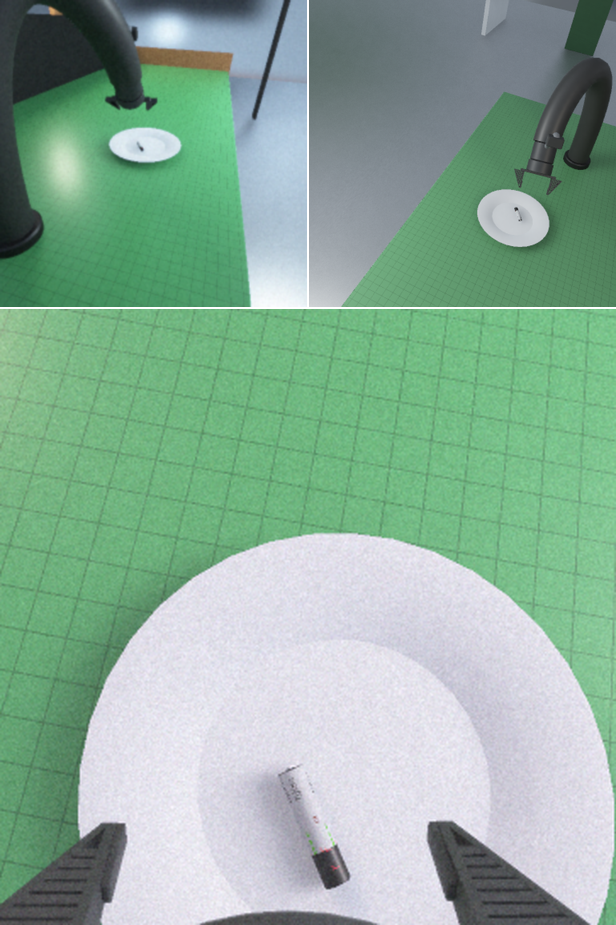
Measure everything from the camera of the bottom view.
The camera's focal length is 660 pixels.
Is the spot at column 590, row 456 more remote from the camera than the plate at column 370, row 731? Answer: Yep
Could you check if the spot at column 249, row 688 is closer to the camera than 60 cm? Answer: Yep
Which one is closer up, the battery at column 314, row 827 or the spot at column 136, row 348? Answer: Of the spot at column 136, row 348 and the battery at column 314, row 827, the one nearer the lens is the battery at column 314, row 827.
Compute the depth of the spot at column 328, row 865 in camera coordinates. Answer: The depth of the spot at column 328, row 865 is 24.6 cm.
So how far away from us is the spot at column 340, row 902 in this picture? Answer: The spot at column 340, row 902 appears at a camera distance of 25.3 cm.
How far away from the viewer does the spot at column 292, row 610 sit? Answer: In camera coordinates, the spot at column 292, row 610 has a depth of 27.3 cm.
